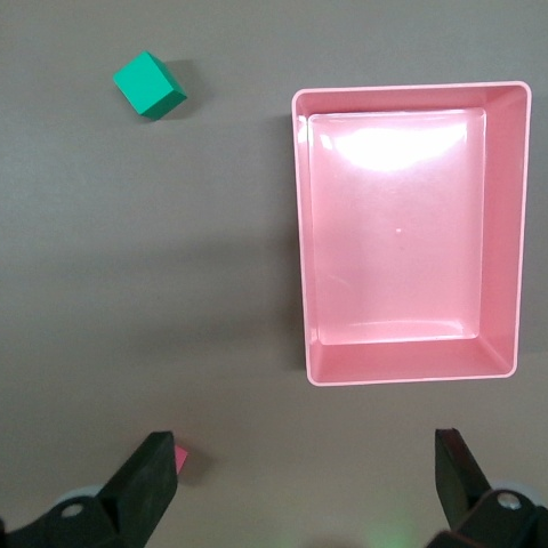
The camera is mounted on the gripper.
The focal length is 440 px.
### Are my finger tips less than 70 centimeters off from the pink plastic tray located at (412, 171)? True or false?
true

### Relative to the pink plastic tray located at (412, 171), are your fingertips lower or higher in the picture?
lower

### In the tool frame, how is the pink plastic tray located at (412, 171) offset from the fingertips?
right by 11.2 centimeters; up by 14.3 centimeters; forward by 40.6 centimeters

